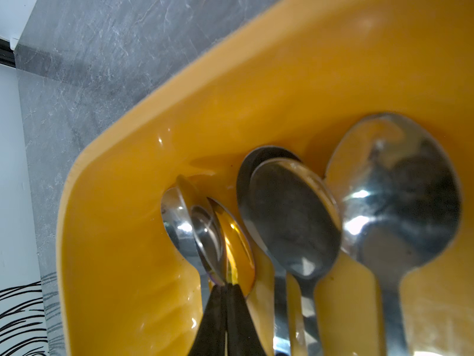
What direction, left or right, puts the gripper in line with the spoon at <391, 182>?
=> Right.
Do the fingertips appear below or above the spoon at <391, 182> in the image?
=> Below.
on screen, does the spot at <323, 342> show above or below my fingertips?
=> Below.
